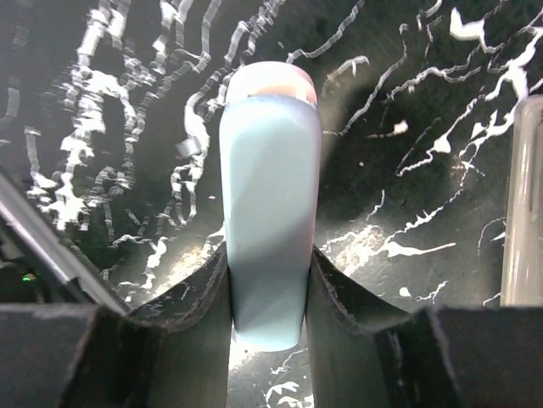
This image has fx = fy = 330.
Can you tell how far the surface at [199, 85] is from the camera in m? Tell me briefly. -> Close to 0.20 metres.
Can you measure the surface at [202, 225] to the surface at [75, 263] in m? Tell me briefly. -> I'd say 0.17 metres.
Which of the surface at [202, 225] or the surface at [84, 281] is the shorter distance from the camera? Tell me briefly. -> The surface at [202, 225] is closer to the camera.
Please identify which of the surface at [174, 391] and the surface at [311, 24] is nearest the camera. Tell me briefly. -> The surface at [174, 391], by the look of it.
